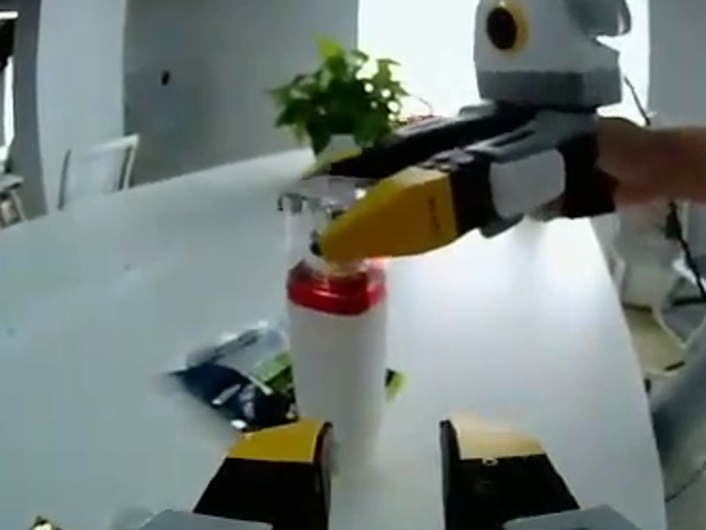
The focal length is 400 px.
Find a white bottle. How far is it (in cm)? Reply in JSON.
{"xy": [337, 300], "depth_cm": 15.9}
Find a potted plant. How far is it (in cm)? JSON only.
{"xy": [345, 101], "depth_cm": 91.1}
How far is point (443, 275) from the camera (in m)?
0.486
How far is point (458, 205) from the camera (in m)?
0.144
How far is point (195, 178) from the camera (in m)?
1.098
